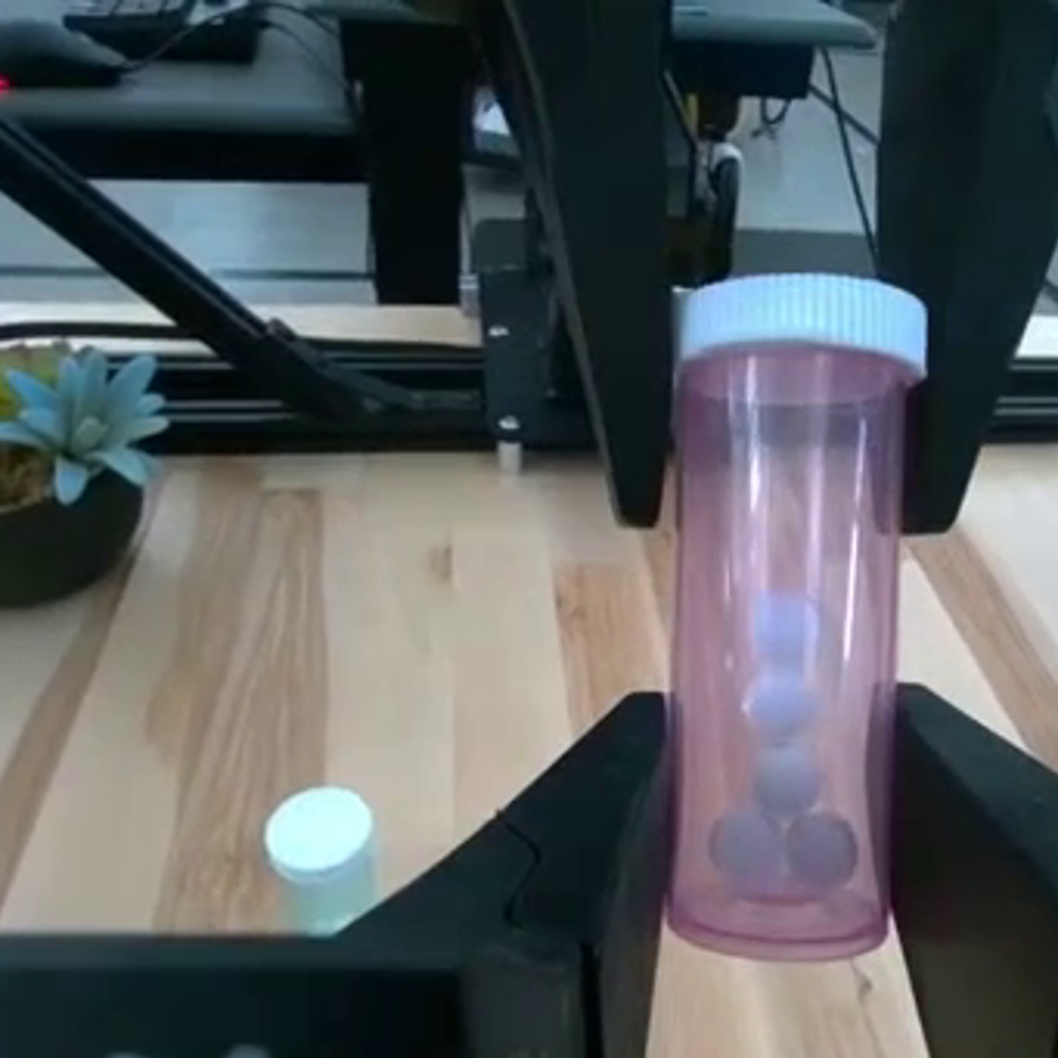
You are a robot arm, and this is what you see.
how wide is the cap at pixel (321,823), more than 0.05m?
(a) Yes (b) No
(b)

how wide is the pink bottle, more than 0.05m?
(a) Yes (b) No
(b)

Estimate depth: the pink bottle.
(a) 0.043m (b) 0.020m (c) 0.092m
(c)

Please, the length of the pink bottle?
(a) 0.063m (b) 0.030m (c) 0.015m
(a)

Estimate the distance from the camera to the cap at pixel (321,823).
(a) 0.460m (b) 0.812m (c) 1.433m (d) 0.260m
(d)

